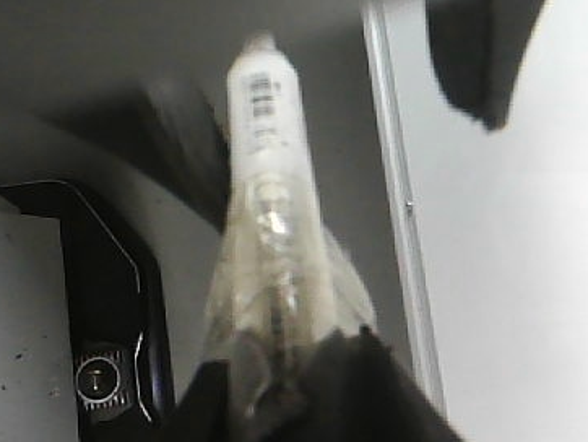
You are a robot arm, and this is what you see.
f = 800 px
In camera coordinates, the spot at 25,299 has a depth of 802 millimetres.
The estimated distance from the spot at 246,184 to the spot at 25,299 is 738 millimetres.
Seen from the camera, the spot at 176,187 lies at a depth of 139 millimetres.
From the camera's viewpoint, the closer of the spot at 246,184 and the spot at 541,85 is the spot at 246,184.
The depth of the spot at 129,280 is 1006 millimetres.
